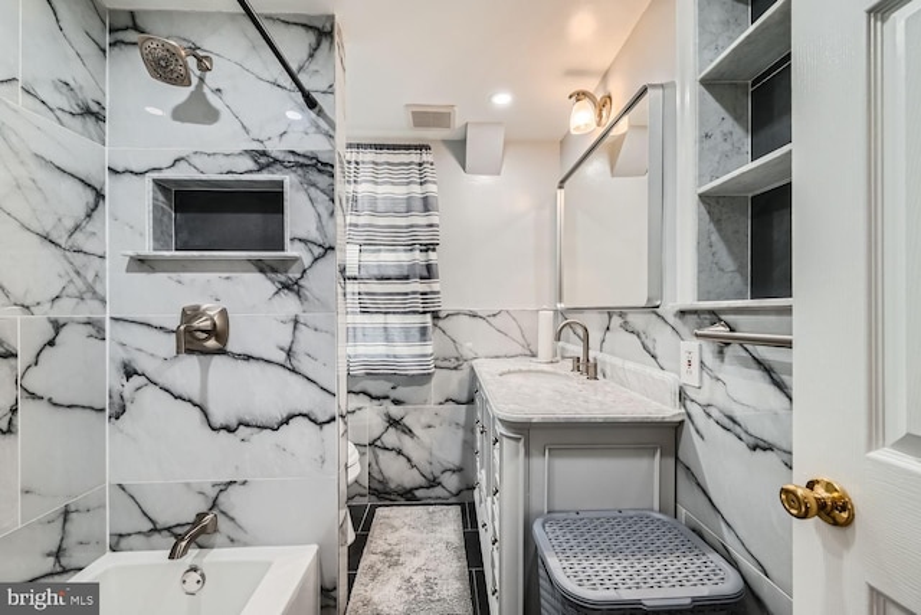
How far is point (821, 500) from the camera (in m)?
0.568
